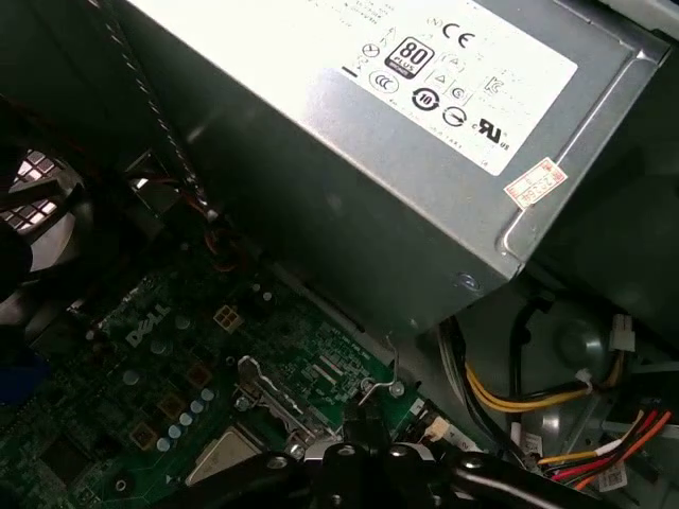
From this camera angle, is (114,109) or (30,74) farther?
(114,109)

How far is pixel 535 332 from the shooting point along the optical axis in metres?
0.242

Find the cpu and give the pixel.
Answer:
[225, 459]

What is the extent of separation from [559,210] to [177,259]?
195mm

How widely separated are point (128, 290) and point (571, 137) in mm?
215

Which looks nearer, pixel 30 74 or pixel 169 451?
pixel 30 74

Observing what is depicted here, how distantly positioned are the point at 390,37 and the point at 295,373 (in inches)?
6.47

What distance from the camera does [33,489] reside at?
194mm

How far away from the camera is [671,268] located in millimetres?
186

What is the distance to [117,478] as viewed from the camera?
0.647 feet

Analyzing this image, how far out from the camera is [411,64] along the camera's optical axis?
10.5cm

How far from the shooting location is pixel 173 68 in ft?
0.403

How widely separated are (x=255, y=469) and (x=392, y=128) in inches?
3.44

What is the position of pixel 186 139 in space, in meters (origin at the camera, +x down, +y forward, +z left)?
(-0.051, 0.177, 0.065)

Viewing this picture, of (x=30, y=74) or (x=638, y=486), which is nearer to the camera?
(x=30, y=74)

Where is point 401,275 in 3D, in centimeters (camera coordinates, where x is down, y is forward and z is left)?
(0.5, 13.1, -1.9)

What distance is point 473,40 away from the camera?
10.9 cm

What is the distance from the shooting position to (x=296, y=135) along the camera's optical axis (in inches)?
4.10
